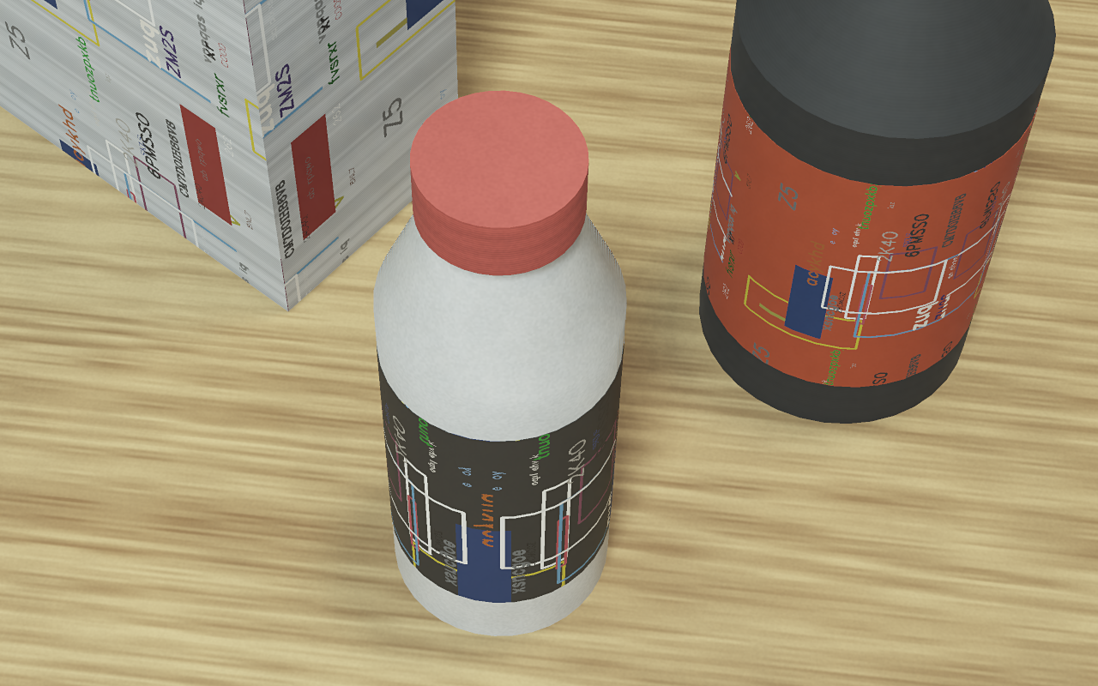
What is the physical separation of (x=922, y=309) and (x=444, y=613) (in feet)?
0.392

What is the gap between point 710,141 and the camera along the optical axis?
1.722ft

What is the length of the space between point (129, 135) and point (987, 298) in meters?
0.204

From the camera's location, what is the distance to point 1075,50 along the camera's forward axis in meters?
0.545

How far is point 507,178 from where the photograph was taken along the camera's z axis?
35.0 cm

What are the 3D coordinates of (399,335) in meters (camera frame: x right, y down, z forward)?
(-0.027, -0.001, 0.374)

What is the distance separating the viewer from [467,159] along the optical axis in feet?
1.157

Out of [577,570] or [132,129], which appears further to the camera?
[132,129]

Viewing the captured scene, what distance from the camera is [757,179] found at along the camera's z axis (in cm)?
42.7

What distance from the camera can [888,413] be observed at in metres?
0.477

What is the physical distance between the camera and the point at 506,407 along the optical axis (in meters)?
0.373

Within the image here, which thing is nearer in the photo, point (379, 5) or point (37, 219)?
point (379, 5)

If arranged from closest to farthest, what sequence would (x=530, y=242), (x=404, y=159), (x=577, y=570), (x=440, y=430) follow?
(x=530, y=242)
(x=440, y=430)
(x=577, y=570)
(x=404, y=159)

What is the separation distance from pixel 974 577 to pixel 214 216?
0.620 feet

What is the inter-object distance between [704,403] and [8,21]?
184mm

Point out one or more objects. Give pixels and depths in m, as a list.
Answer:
- bottle [500,368]: 0.368 m

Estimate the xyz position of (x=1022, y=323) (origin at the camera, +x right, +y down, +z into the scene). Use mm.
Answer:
(111, -5, 494)

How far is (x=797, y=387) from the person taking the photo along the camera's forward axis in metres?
0.469
